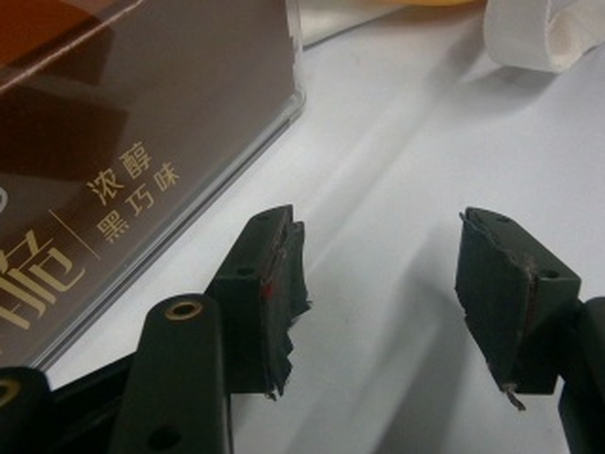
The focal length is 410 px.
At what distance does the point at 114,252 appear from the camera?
0.349 feet

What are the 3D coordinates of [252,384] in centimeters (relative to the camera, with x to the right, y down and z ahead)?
(-0.8, 2.7, 7.2)

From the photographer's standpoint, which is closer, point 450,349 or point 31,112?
point 31,112

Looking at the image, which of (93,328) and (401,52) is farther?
(401,52)

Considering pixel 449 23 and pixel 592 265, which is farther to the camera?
pixel 449 23

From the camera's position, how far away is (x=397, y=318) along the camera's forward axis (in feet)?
0.349

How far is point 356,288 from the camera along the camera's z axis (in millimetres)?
112

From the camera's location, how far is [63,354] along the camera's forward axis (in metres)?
0.108

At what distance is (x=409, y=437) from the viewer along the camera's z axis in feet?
0.299

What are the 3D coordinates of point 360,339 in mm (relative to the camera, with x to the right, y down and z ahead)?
(15, 29, 104)

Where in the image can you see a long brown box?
(82, 123)

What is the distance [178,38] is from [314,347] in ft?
0.263

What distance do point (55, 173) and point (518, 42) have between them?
14.0 centimetres

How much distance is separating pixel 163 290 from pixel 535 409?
10.0cm

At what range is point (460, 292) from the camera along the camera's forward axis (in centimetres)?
8.9

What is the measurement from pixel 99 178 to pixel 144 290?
0.036 meters

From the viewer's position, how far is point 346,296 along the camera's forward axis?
0.111 metres

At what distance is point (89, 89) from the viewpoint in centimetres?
8.4
